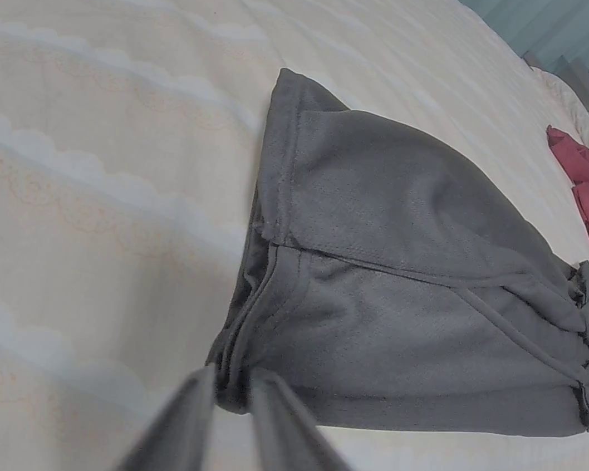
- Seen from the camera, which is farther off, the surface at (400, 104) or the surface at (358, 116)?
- The surface at (400, 104)
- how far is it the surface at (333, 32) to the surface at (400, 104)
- 10.0 cm
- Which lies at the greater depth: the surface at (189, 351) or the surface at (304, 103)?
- The surface at (304, 103)
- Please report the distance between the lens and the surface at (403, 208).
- 16.8 cm
